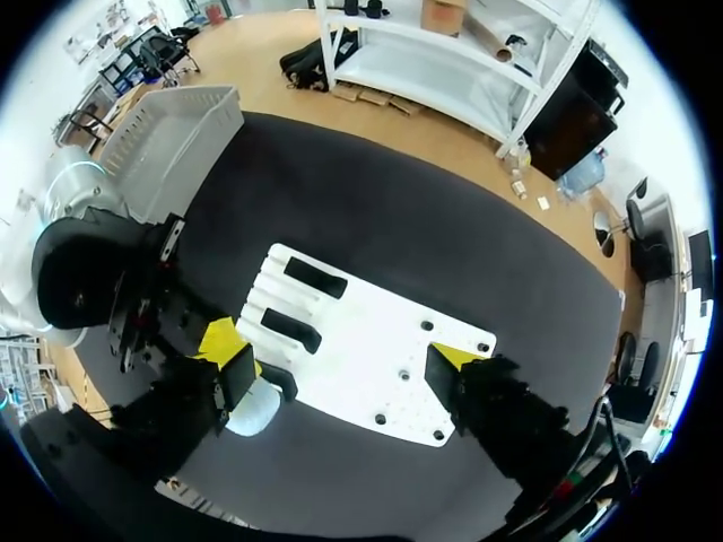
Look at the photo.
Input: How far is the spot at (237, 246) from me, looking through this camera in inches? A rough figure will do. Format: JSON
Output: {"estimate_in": 11}
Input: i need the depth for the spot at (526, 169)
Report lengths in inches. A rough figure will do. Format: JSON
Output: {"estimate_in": 41}
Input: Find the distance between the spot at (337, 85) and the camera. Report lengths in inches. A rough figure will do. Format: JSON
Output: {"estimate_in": 48}
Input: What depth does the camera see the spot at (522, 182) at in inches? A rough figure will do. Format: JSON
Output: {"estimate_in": 41}
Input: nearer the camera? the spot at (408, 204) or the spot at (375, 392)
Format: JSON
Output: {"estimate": "spot at (375, 392)"}
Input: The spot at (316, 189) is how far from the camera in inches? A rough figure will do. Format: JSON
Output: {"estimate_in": 12}
